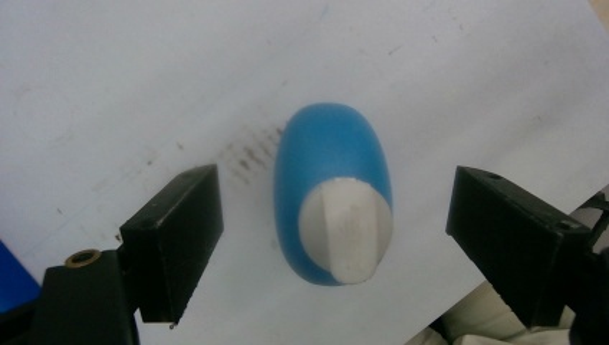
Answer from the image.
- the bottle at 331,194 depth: 10.5 cm.
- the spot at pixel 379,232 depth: 10.3 cm.
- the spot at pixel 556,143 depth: 30.8 cm.
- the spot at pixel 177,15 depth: 27.9 cm.
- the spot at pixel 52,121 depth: 27.9 cm.
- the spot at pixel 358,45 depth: 29.1 cm.
